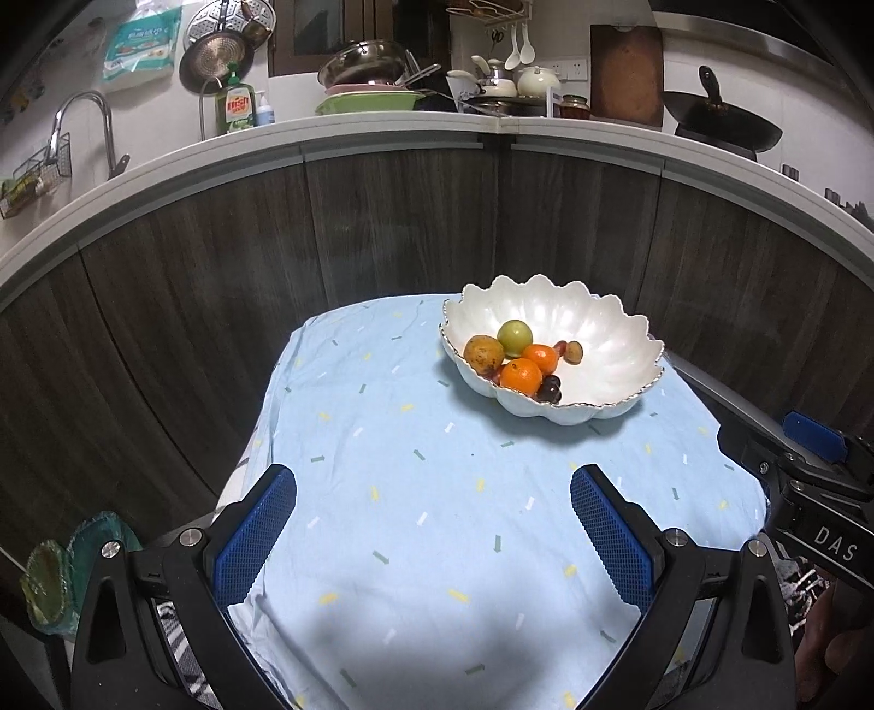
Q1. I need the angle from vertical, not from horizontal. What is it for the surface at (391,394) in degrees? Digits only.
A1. 90

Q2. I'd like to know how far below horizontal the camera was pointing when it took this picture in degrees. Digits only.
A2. 36

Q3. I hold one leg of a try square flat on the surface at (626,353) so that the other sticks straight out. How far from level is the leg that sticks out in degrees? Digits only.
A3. 40

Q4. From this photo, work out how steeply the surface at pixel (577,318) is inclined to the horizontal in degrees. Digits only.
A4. 48

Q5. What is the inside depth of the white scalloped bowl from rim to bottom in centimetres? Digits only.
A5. 5.8

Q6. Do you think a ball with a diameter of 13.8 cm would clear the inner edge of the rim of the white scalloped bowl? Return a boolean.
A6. True

